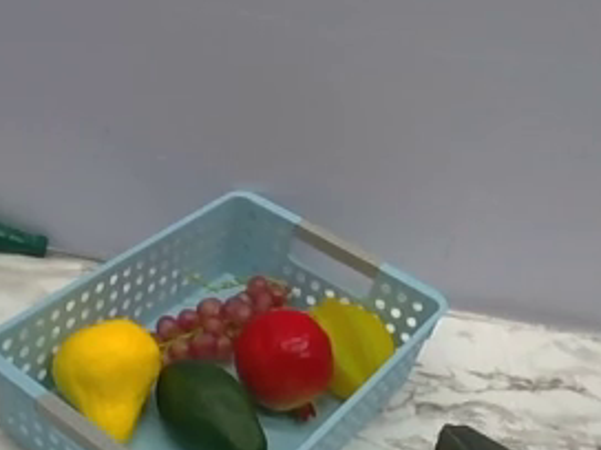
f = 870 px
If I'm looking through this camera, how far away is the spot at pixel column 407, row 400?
69.5 cm
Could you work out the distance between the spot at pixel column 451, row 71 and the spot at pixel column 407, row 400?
25.6 cm
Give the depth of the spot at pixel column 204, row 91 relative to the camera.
69.1 cm
